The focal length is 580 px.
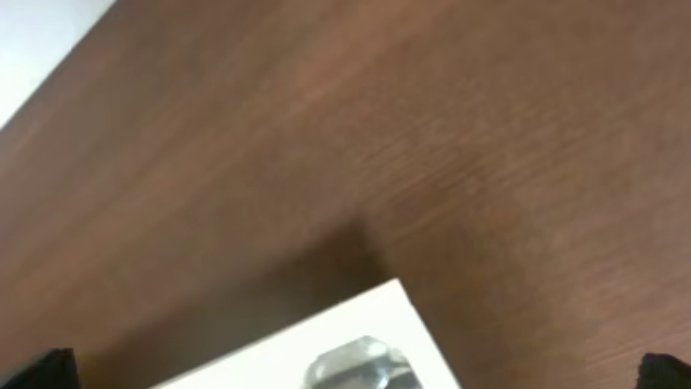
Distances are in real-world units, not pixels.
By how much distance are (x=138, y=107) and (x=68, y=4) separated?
0.083 m

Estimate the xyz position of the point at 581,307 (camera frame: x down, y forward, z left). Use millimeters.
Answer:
(60, 307, -125)

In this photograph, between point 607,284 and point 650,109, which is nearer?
point 650,109

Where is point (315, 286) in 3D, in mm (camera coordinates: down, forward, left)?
(59, 381, 19)

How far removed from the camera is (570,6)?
11.00 inches

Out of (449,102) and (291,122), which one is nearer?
(449,102)

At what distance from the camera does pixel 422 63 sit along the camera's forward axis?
1.048ft

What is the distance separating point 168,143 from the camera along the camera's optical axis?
0.415 m

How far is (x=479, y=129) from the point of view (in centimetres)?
31.2

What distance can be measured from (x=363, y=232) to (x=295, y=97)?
94mm

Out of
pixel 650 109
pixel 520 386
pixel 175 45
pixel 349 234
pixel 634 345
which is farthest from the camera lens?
pixel 175 45

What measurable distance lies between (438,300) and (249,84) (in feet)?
0.592

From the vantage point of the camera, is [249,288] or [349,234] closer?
[349,234]

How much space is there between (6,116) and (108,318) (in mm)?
192

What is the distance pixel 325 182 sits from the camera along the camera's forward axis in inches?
14.26

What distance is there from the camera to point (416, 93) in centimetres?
32.4

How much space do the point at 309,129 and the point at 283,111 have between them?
0.022 m

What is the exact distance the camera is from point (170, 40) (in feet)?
1.301

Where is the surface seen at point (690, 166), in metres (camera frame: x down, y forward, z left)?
(-0.013, 0.270, -0.163)

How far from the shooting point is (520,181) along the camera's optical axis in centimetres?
30.8

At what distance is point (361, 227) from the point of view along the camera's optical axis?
1.171 ft

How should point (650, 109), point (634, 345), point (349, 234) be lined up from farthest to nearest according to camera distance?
1. point (349, 234)
2. point (634, 345)
3. point (650, 109)

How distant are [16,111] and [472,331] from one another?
408 millimetres
